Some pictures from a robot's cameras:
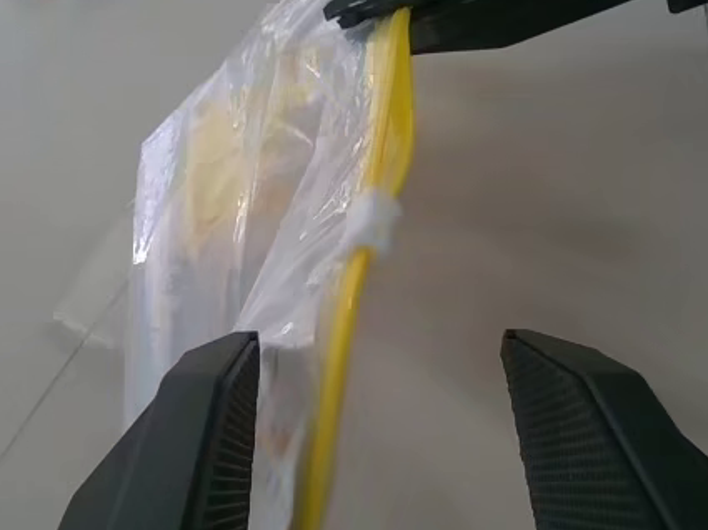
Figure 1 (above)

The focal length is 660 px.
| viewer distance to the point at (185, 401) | 7.3 cm. |
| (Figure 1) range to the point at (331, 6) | 16.2 cm. |
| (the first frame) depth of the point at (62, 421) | 22.9 cm. |
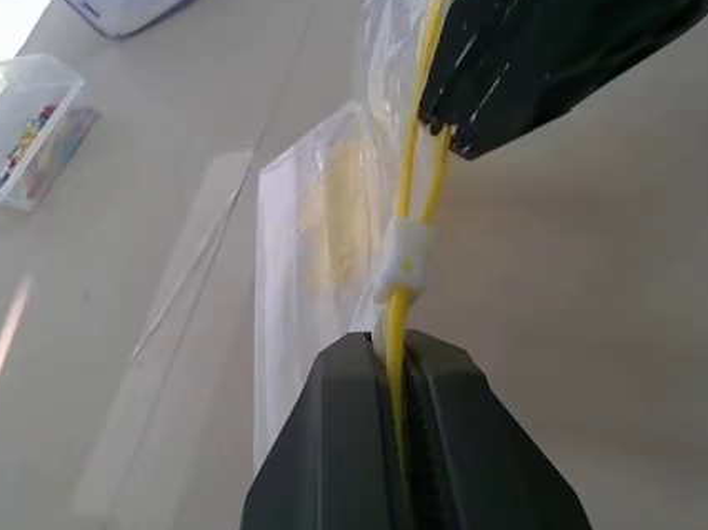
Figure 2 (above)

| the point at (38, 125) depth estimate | 43.8 cm. |
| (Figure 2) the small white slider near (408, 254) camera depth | 9.7 cm. |
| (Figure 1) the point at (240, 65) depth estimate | 21.1 cm. |
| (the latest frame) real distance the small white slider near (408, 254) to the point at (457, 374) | 2.5 cm. |
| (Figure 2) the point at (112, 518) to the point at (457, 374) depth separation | 15.4 cm. |
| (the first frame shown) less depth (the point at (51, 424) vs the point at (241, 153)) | The point at (241, 153). |
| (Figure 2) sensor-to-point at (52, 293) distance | 34.4 cm. |
